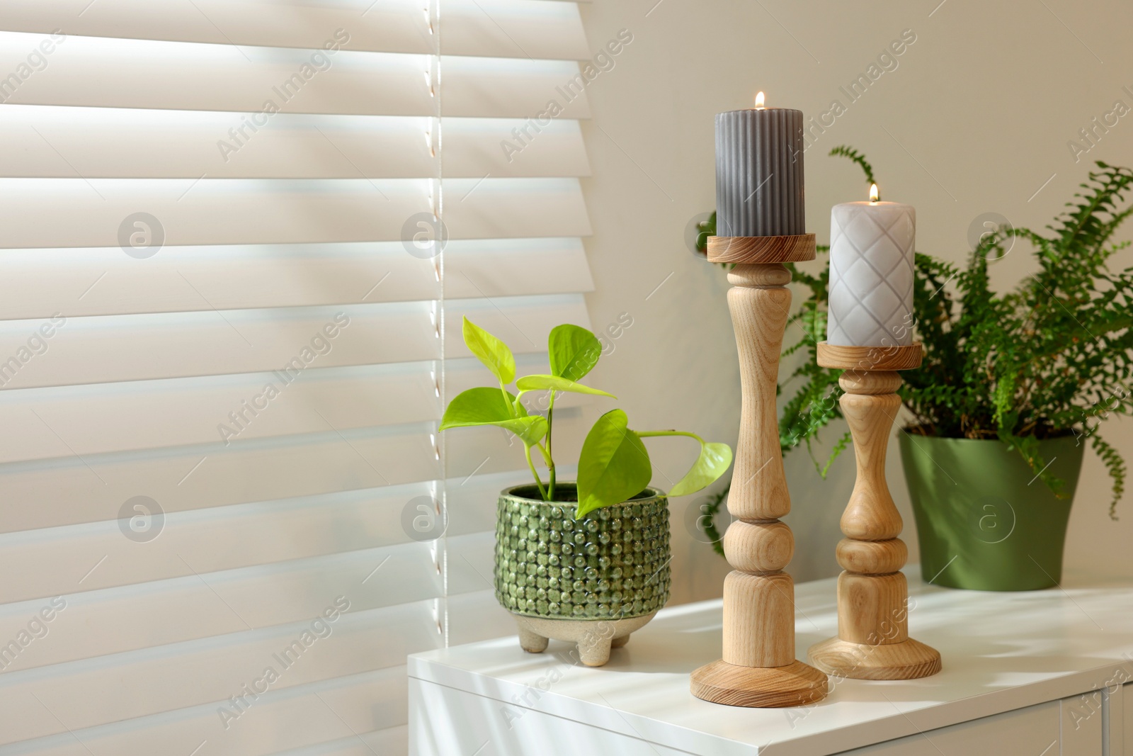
- How much farther from the camera is the green ceramic pot seen at x=989, y=512 than the textured dotted pot seen at x=581, y=569 in cm? Digits only.
= 26
- In terms of depth, which comes first from the camera: the gray ribbed pillar candle seen at x=759, y=172 or pixel x=384, y=30?
= gray ribbed pillar candle seen at x=759, y=172
- What's the distance to pixel x=316, y=289 from the camera position in cm? Digits only.
= 127
- Find the distance between the white quilted pillar candle seen at x=872, y=274 and the camera. [cm] Digits only.
= 121
- In this picture, how far from the camera is pixel x=54, y=330 in cm? Digits only.
= 117
- Find the distance between the gray ribbed pillar candle seen at x=759, y=172 and the green ceramic pot seen at x=989, y=512. [cm] Digits only.
= 50
- How far off is pixel x=394, y=132 from whoever took this picture in cm? Digits only.
= 131
